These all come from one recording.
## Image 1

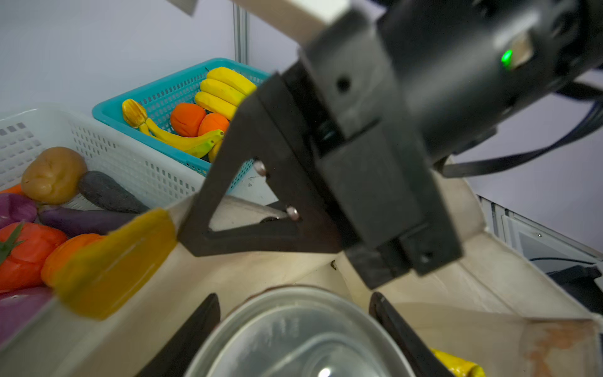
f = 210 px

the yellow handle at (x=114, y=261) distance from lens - 2.9 inches
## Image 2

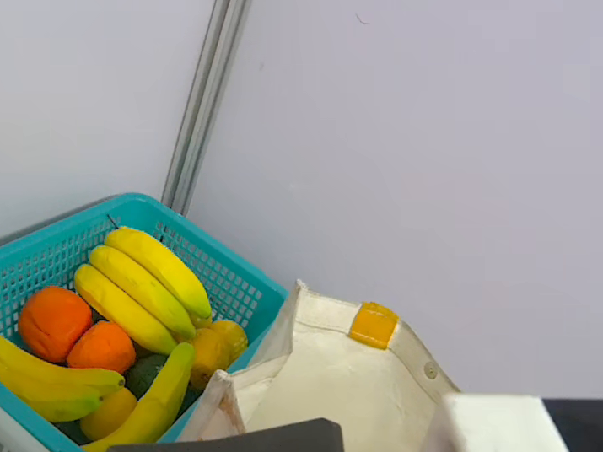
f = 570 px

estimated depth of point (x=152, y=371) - 22.5 inches
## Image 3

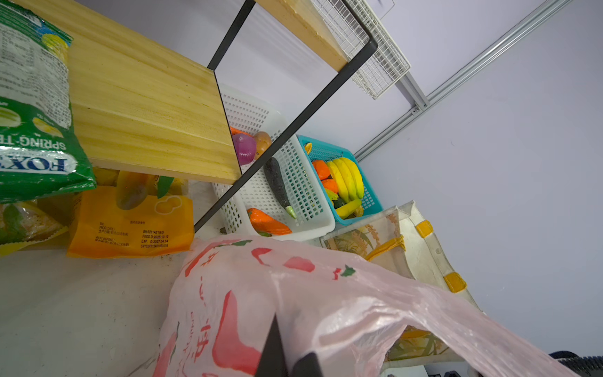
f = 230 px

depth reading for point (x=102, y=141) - 7.6 inches
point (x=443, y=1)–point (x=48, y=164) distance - 29.6 inches
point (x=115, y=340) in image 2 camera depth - 22.4 inches
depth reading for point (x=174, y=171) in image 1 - 11.7 inches
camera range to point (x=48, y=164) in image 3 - 5.6 inches
